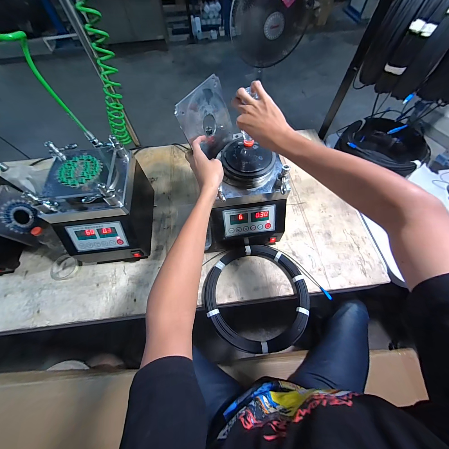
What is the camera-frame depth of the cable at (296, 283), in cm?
59.7
